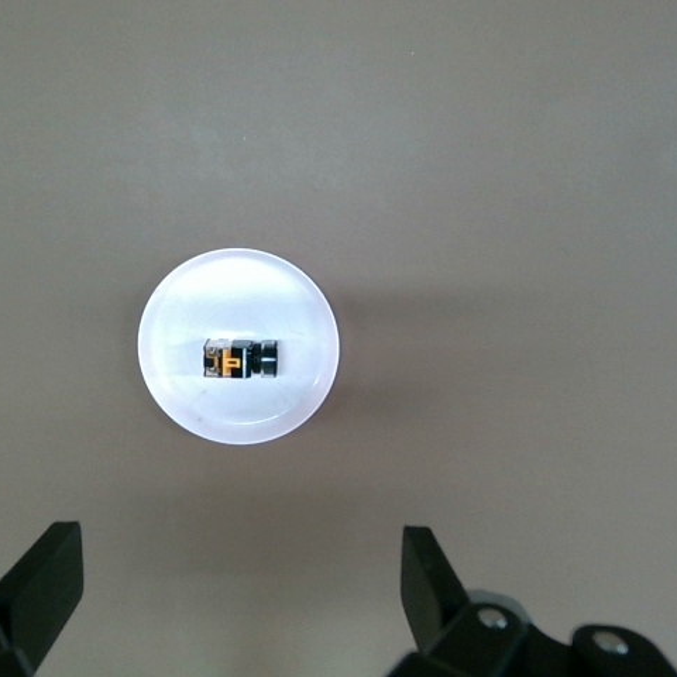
Operator: At which pixel can you see a pale pink plate, and how far away, in cm? Write "can't see it" for anything that's not in the picture.
Robot: 179,402, 53 cm
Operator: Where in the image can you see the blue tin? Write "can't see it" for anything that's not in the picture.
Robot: can't see it
